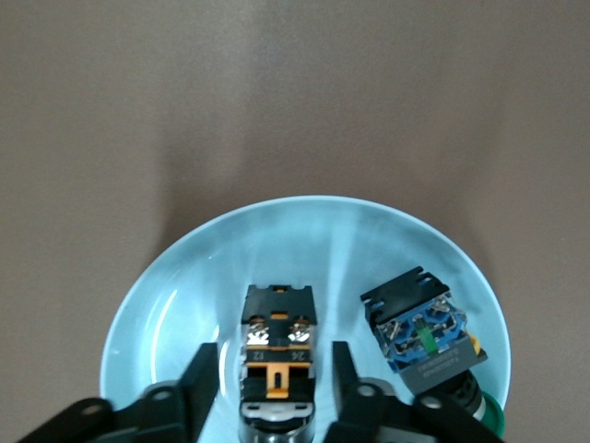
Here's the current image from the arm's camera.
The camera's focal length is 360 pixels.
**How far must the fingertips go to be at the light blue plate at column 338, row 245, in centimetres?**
~6.1 centimetres

